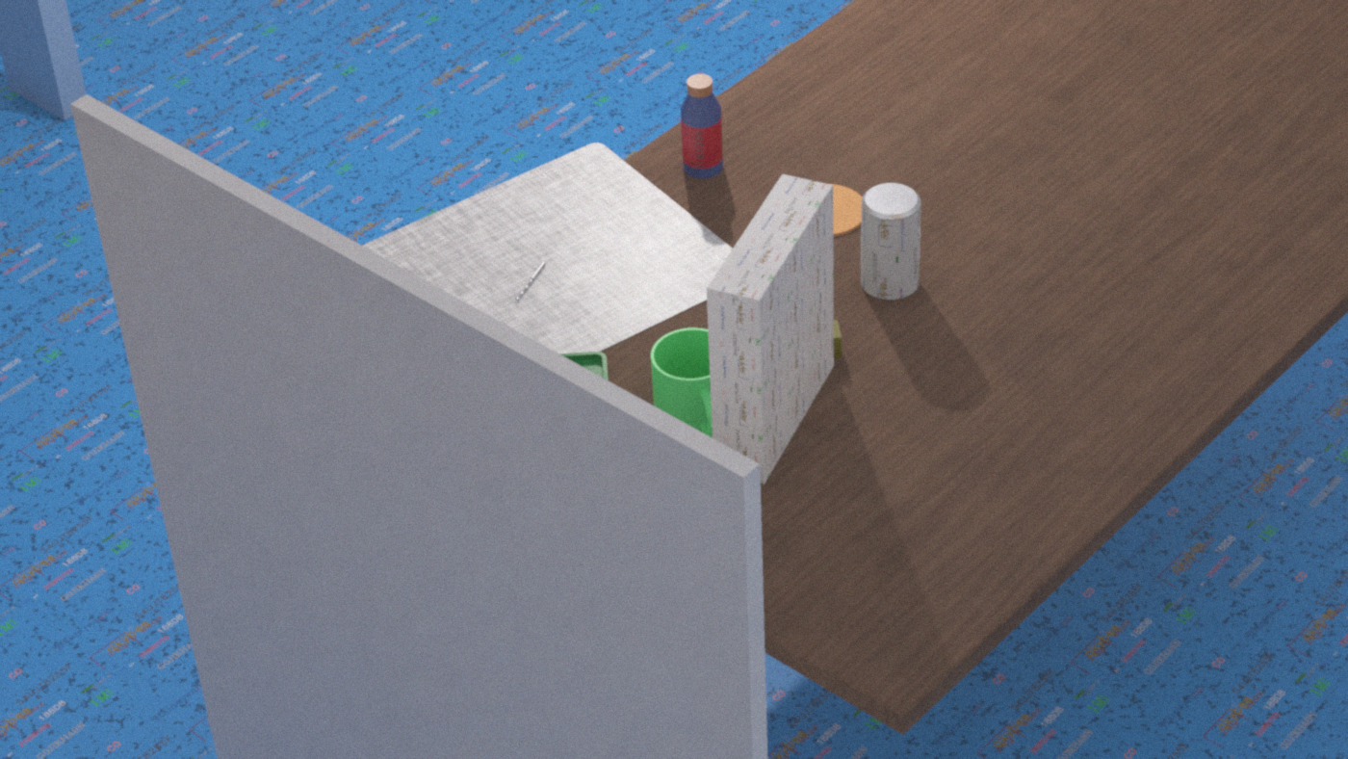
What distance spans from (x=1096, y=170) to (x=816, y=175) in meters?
0.333

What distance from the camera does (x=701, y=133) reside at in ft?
10.494

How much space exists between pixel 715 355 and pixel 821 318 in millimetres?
189

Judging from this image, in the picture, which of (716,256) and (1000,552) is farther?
(716,256)

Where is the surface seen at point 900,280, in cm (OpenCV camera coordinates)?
(25.4, -11.1, 302.9)

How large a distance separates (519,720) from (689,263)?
71.2 cm

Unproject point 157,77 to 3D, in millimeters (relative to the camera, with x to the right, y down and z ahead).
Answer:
(-876, -512, 4581)

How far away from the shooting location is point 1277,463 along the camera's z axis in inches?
147.22

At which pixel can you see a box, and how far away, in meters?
(772, 322), 2.723 meters

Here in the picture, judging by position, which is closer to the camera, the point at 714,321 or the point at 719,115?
the point at 714,321

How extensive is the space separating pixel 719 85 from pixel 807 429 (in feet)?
5.561

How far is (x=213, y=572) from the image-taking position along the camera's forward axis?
290.1 cm

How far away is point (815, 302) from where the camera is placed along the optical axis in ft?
9.335

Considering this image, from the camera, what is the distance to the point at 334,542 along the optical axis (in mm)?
2669

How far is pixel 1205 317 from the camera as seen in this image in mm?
3006

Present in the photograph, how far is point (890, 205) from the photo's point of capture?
117.47 inches

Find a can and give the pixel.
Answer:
(890, 241)

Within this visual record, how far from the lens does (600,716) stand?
2.488 metres

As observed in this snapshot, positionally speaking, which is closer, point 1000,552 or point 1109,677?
point 1000,552
